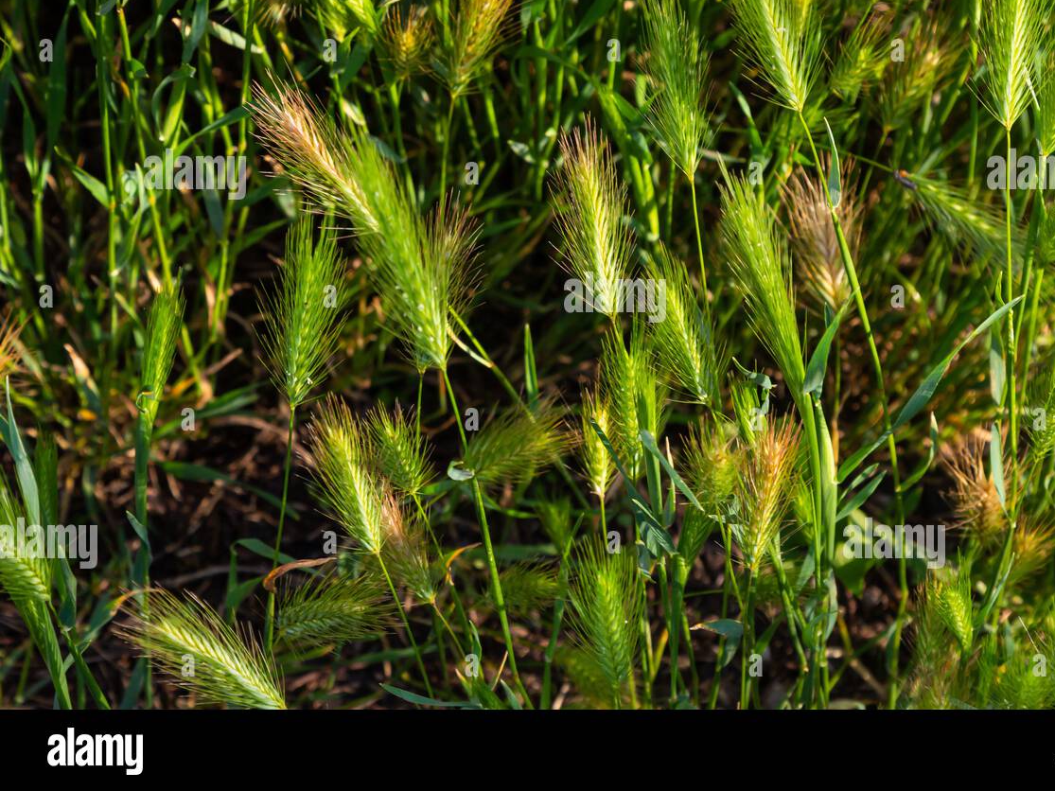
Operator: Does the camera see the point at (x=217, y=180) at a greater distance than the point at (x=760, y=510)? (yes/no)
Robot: yes
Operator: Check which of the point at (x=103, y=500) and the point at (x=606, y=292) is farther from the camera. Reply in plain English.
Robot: It's the point at (x=103, y=500).
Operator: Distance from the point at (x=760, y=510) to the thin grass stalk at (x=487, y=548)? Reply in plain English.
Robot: It's about 11.6 centimeters.
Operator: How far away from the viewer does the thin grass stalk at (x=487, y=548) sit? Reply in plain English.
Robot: 68.3 centimeters or so.
